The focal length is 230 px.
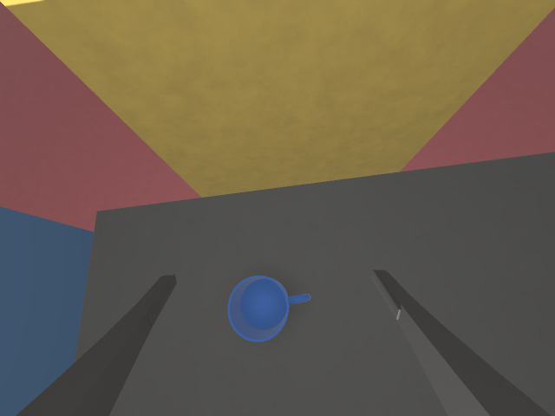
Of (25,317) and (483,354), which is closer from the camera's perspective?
(483,354)

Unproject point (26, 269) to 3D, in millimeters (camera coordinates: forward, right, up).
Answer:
(482, -524, -130)

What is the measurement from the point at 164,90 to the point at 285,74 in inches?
11.84

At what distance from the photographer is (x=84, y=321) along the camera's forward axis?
428 mm

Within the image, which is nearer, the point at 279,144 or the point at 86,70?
the point at 86,70

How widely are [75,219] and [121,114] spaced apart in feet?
3.975

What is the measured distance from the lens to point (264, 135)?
0.779 m

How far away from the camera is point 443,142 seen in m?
1.456

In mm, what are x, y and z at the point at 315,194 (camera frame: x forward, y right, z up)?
(481, 79, 28)

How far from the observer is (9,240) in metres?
0.458

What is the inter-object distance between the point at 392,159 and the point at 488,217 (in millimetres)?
663

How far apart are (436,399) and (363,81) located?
2.238 ft

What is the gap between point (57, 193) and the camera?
150.5 centimetres

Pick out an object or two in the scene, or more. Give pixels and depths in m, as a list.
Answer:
- mug (260, 308): 0.414 m

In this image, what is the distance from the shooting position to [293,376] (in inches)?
15.01

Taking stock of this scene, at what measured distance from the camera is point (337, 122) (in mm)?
759

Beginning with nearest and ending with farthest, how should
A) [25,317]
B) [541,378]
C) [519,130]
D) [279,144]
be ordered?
[541,378] < [25,317] < [279,144] < [519,130]

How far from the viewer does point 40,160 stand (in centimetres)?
159.7
